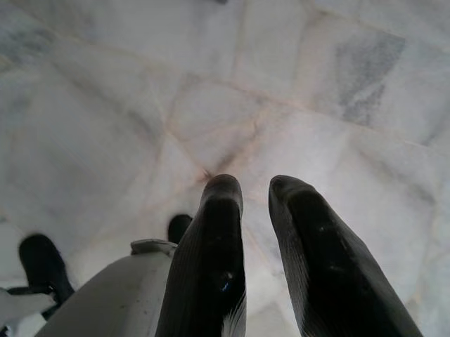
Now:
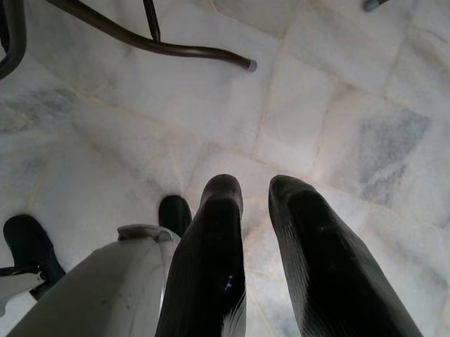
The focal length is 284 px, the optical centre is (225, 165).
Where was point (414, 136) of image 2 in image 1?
[390, 57]
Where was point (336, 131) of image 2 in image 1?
[312, 57]
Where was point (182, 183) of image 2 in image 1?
[164, 114]
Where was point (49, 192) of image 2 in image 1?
[35, 129]
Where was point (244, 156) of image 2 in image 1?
[223, 85]
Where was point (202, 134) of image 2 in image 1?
[180, 66]
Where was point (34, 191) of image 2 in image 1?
[20, 129]
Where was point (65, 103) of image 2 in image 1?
[44, 43]
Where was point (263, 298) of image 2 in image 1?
[251, 223]
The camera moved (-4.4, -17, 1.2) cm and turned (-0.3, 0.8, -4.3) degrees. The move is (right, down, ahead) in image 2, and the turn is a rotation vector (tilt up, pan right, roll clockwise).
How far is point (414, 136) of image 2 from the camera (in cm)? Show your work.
Same point in image 1: (390, 57)
Lens distortion: small
Without the rotation = (390, 57) rotated by (0.3, -0.8, 4.3) degrees = (393, 69)
Disparity in y = 69 - 136 = -67 px
Pixels from centre = 69 - 165 = -96 px
Depth = (focal length · move down - pixels from centre · move ahead) / disparity = (284 · (-17) - (-96) · 1.2) / (-67) = (-4828 - (-115.2)) / (-67) = -4712.8 / (-67) = 70.3 cm
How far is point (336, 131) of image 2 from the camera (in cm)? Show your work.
Same point in image 1: (312, 57)
Lens distortion: small
Without the rotation = (312, 57) rotated by (0.3, -0.8, 4.3) degrees = (316, 62)
Disparity in y = 62 - 131 = -69 px
Pixels from centre = 62 - 165 = -103 px
Depth = (focal length · move down - pixels from centre · move ahead) / disparity = (284 · (-17) - (-103) · 1.2) / (-69) = (-4828 - (-123.6)) / (-69) = -4704.4 / (-69) = 68.2 cm
